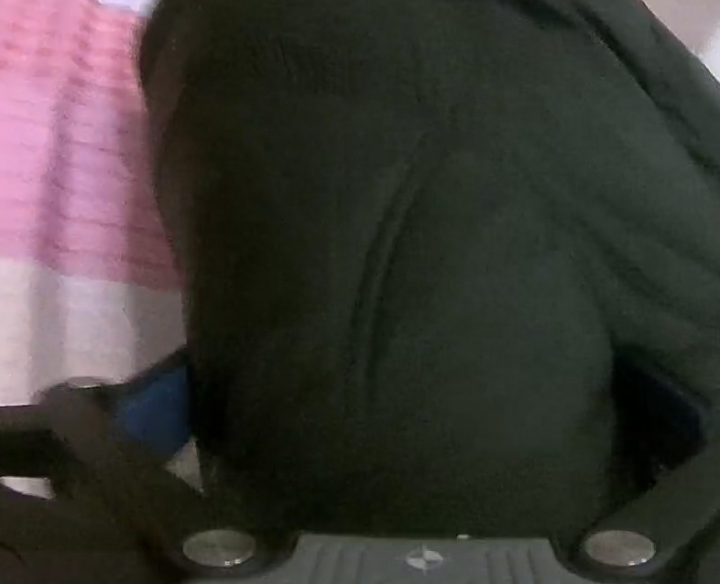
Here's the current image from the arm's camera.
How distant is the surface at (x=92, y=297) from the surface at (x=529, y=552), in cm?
approx. 19.8 centimetres
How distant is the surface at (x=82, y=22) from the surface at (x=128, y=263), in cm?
approx. 23.8 centimetres
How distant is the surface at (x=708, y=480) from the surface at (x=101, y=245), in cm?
approx. 22.9 centimetres
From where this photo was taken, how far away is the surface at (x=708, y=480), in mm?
approx. 73 millimetres
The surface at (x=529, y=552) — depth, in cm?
approx. 6.4 centimetres
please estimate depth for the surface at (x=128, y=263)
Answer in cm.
approx. 24.9 centimetres
